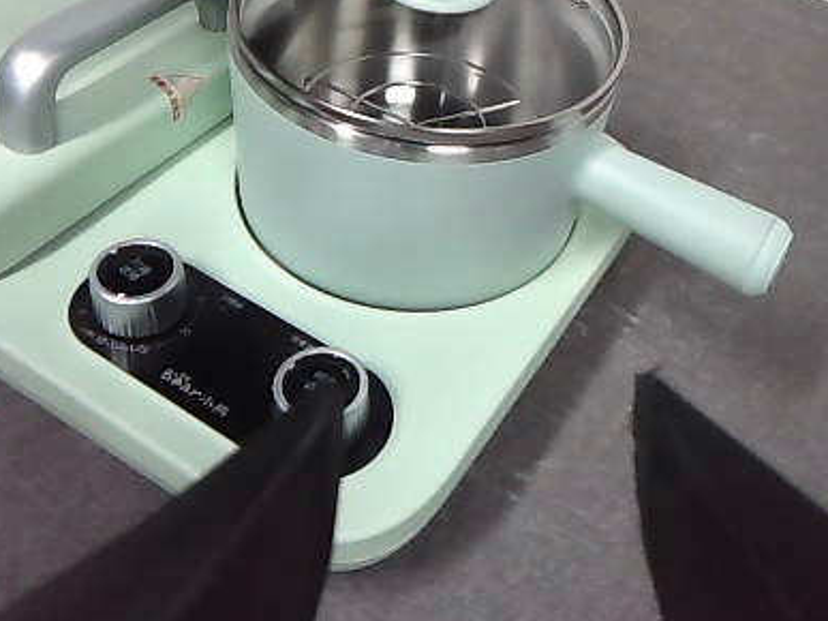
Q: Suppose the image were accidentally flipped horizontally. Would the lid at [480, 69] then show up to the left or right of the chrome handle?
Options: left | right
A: left
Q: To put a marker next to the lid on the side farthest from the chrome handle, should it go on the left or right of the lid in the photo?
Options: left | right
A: right
